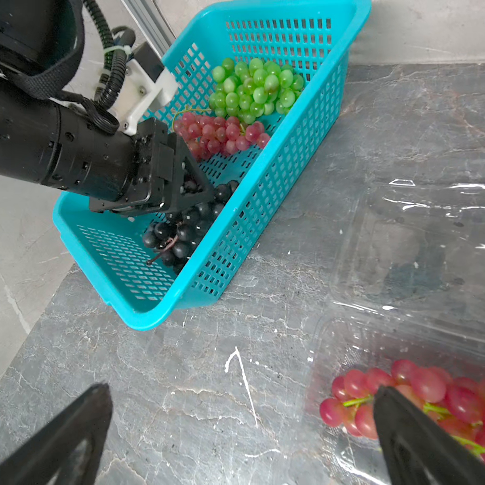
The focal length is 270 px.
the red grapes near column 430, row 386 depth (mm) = 167
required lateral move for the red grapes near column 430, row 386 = right
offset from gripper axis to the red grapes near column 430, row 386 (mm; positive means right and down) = (112, 61)
